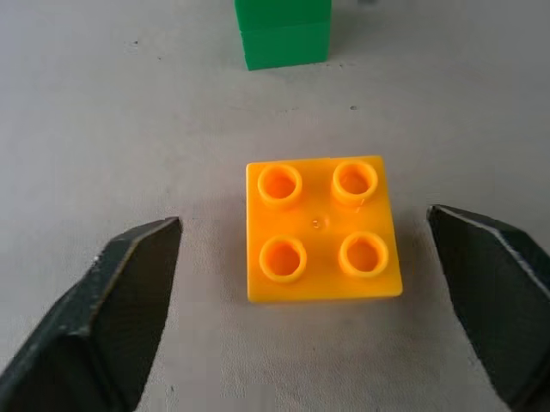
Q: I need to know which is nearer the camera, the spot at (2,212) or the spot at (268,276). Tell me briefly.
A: Looks like the spot at (268,276).
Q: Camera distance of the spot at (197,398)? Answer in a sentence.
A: The spot at (197,398) sits about 9.0 centimetres away.
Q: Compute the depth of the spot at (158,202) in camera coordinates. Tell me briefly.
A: Estimated at 11.2 centimetres.
